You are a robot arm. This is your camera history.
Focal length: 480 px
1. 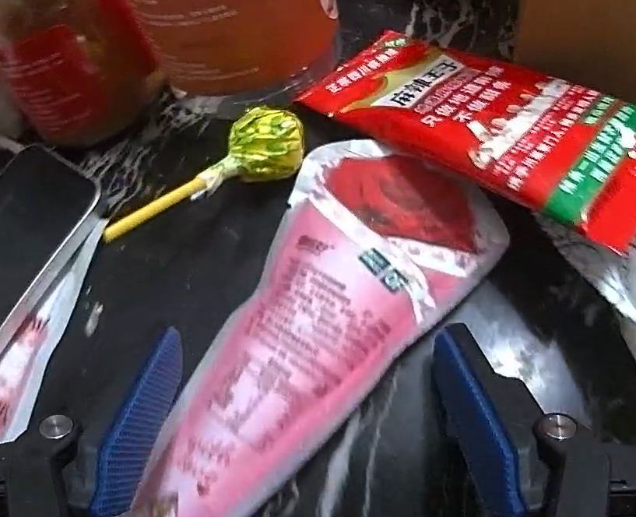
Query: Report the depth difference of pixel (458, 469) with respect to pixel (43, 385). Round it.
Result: -1in
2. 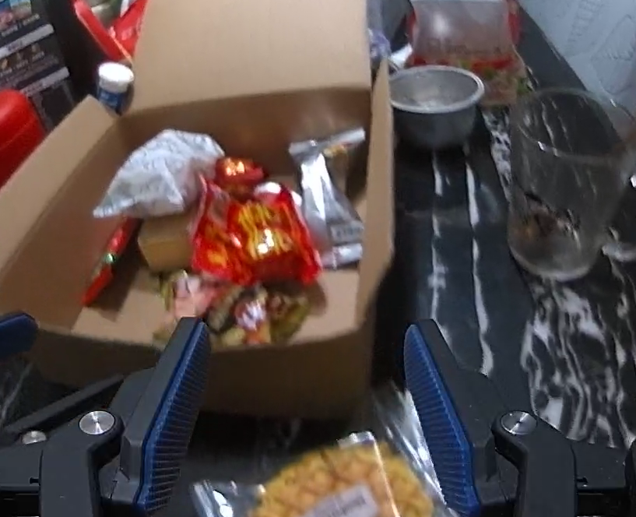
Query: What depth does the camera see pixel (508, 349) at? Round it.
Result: 11in
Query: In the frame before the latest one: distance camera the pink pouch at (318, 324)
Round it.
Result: 5in
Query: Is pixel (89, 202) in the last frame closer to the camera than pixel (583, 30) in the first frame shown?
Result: Nope
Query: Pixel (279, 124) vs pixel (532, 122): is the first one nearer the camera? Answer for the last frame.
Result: Nope
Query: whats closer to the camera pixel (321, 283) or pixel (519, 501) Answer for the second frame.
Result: Pixel (519, 501)
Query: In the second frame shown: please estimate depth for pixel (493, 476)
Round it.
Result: 3in
